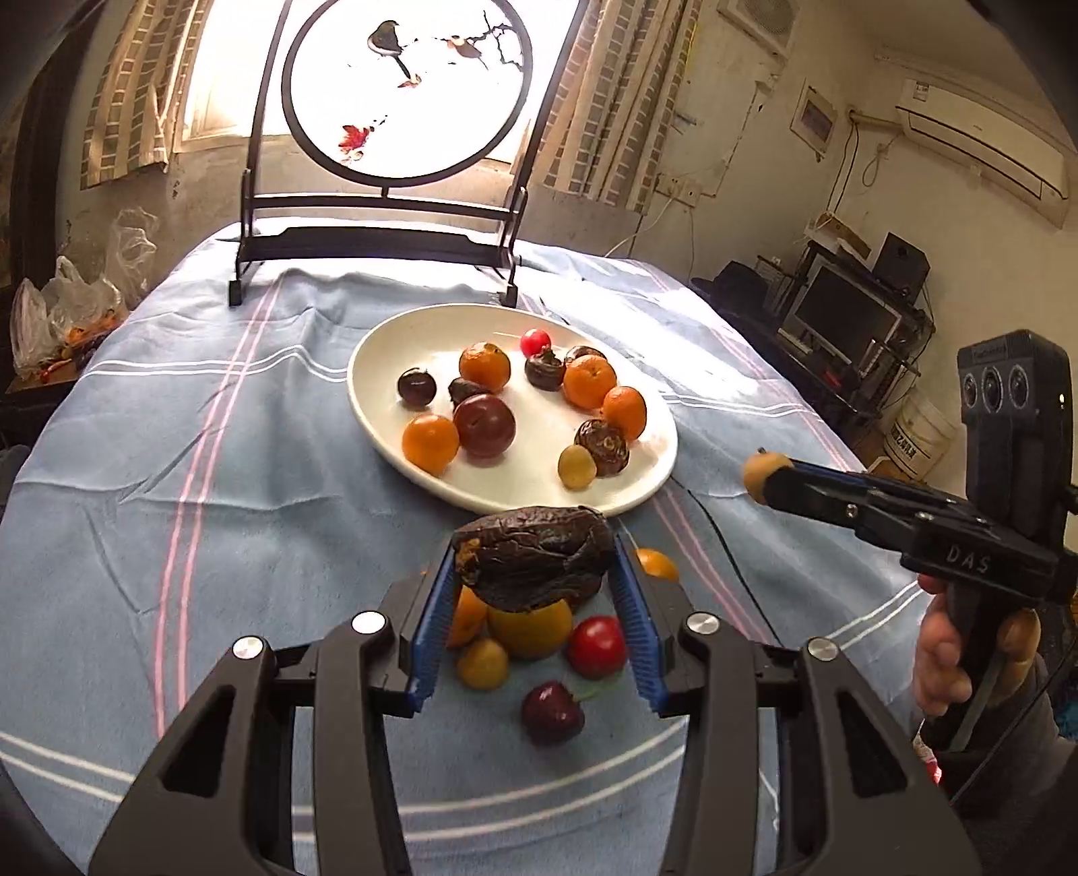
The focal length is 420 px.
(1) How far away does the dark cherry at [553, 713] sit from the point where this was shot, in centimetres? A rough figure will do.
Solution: about 15 centimetres
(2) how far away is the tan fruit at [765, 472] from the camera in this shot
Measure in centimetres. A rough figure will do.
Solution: about 16 centimetres
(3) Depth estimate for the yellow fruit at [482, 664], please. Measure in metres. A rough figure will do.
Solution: about 0.16 metres
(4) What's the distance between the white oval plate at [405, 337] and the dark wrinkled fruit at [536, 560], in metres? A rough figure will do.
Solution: about 0.29 metres
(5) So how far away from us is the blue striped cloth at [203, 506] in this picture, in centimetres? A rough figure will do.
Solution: about 19 centimetres
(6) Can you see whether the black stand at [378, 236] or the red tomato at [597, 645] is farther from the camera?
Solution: the black stand
